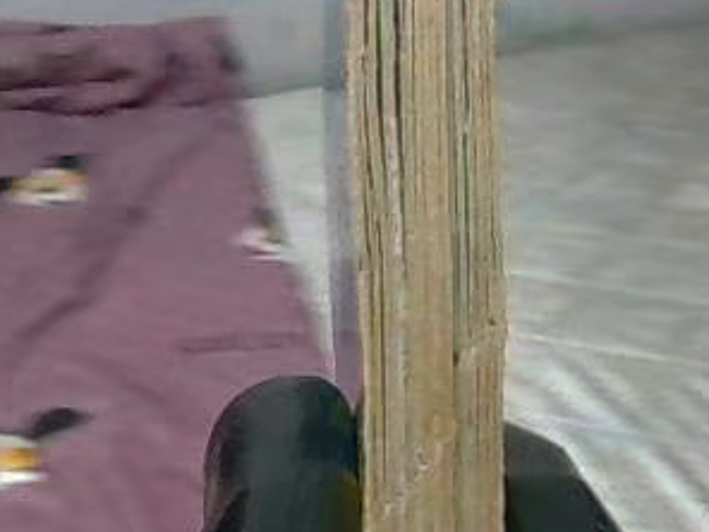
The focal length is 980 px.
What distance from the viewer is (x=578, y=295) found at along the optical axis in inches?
33.43

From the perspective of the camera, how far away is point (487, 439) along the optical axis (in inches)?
2.52

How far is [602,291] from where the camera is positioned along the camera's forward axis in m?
0.85

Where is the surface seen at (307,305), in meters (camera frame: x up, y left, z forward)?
(-0.035, 0.041, 0.837)

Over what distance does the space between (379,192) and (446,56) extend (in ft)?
0.04

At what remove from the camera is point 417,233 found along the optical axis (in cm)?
6.7

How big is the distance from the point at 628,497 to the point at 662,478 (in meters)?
0.03

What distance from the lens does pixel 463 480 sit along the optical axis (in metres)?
0.06

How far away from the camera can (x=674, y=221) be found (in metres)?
0.95

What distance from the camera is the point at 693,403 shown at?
0.70 m

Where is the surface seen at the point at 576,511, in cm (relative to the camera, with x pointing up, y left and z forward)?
(-1.9, -1.7, 7.2)

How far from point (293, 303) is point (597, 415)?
276 mm

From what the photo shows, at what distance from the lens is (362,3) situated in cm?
7.3

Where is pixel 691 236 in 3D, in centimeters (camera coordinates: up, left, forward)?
(2.6, -31.3, 92.8)

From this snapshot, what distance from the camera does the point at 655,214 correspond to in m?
0.97

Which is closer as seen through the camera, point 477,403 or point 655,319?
point 477,403

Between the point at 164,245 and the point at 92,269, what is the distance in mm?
72

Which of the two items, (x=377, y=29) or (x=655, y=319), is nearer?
(x=377, y=29)

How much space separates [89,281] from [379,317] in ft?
2.81

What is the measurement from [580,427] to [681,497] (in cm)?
9.2
